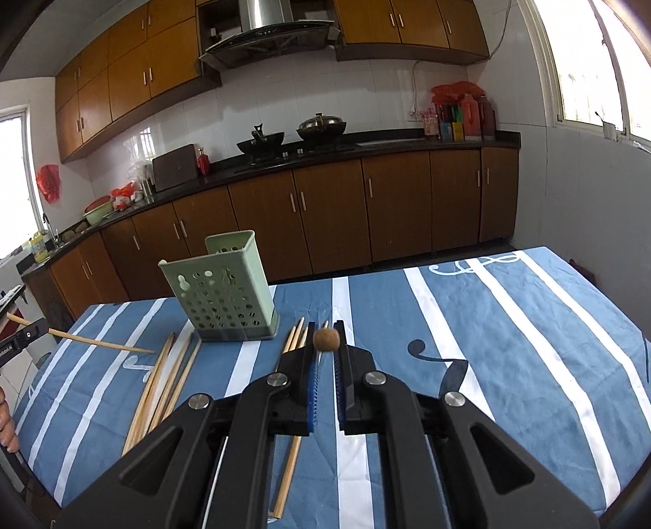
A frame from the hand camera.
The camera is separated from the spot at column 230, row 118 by 1.63m.
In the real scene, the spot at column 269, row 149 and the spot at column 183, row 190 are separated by 0.60m, point to point.
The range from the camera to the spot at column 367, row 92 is 1.61m.
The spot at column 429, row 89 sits 1.58m from the camera.
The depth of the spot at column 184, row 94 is 1.38m.
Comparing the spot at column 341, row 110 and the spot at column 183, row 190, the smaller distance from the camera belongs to the spot at column 183, row 190.
